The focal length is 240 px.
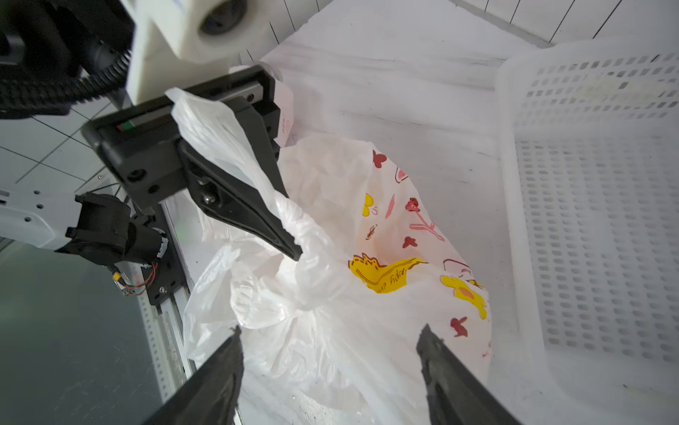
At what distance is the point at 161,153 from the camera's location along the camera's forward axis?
0.397 feet

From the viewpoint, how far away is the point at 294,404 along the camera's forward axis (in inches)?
12.31

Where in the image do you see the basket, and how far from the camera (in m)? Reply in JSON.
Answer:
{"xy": [588, 183], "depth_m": 0.323}

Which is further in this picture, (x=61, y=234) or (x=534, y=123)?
(x=534, y=123)

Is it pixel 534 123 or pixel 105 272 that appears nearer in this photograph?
pixel 534 123

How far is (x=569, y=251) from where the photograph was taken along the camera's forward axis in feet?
0.99

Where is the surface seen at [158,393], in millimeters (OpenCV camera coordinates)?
(-261, 256, 360)

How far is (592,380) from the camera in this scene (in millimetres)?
256

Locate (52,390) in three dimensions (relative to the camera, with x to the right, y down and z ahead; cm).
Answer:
(-47.0, 28.2, 40.1)

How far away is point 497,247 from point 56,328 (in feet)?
2.52

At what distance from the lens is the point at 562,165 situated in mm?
338

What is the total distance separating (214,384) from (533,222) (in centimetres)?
40.1

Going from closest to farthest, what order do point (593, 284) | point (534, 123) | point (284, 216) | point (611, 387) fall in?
1. point (284, 216)
2. point (611, 387)
3. point (593, 284)
4. point (534, 123)

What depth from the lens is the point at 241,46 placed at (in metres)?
0.10

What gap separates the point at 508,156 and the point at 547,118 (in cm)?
12.8

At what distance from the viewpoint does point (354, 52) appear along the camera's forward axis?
51.7cm

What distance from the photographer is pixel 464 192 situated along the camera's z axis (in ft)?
1.17

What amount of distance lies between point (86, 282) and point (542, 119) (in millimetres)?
823
